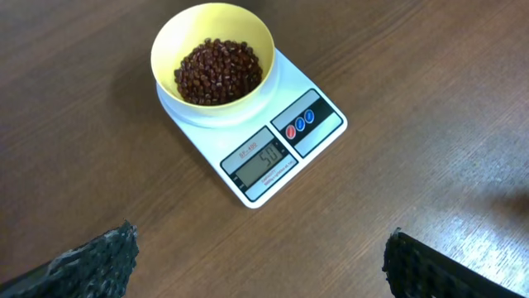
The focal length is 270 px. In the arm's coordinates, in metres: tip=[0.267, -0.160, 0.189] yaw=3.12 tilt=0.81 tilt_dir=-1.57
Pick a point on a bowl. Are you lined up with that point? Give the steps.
Bowl: at (213, 50)
Spot straight below the gripper: (267, 246)
Error right in the picture ~ -0.061 m
Error up in the picture ~ 0.209 m
Picture right, in the arm's axes = (cos(yaw), sin(yaw)) = (cos(3.12), sin(3.12)) = (-1.000, 0.022)
Picture up, in the arm's axes = (-sin(yaw), cos(yaw)) = (-0.022, -1.000)
Move = error right * picture right + error up * picture up = -0.061 * (-1.000, 0.022) + 0.209 * (-0.022, -1.000) = (0.056, -0.210) m
Target = tip + move = (0.267, -0.160) + (0.056, -0.210) = (0.323, -0.370) m
Length of the move = sqrt(0.056**2 + (-0.210)**2) = 0.217 m
Lined up (within 0.02 m)? 0.217 >= 0.02, so no
